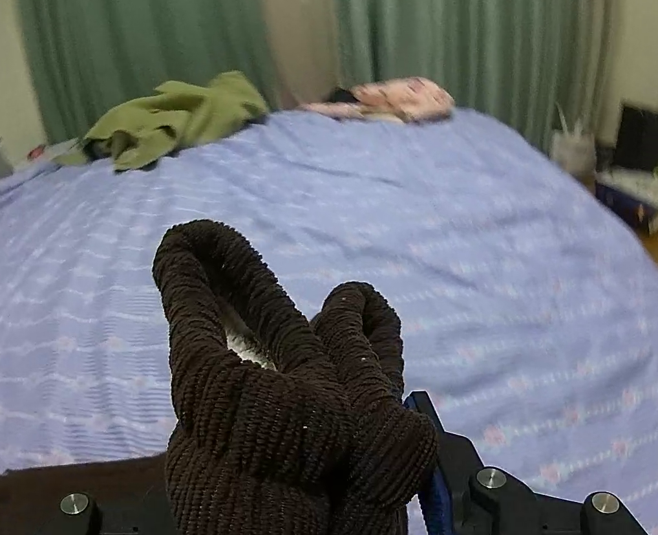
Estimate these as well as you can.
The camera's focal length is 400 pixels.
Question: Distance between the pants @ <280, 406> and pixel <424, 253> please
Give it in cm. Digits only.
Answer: 47.3

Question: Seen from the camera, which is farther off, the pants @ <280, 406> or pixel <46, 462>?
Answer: pixel <46, 462>

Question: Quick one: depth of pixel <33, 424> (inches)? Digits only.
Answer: 13.0

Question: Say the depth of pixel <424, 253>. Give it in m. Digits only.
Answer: 0.522

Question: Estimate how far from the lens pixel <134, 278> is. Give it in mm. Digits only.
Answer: 517

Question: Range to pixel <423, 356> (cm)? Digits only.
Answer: 38.8

